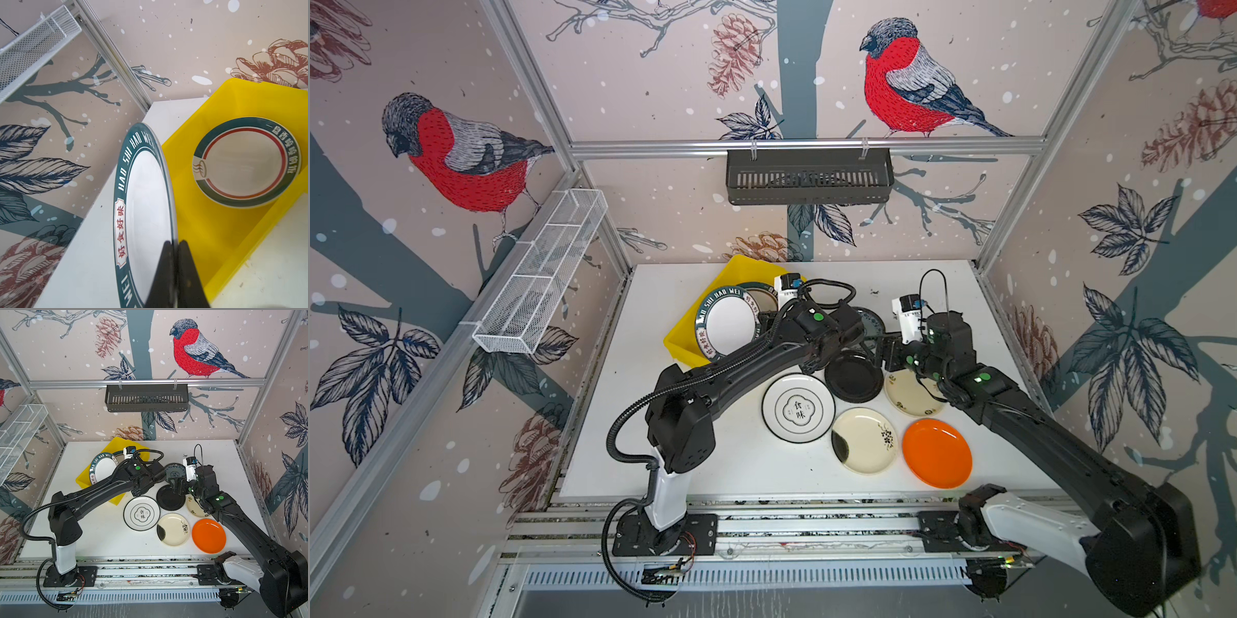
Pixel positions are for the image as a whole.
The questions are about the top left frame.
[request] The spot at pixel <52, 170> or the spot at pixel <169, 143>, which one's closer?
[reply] The spot at pixel <169, 143> is nearer.
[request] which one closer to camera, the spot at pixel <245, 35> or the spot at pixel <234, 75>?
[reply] I'd say the spot at pixel <245, 35>.
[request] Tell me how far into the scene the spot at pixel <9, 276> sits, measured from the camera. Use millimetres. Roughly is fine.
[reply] The spot at pixel <9, 276> sits about 485 mm away.
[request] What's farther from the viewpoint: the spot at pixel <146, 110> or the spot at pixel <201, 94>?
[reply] The spot at pixel <146, 110> is further.
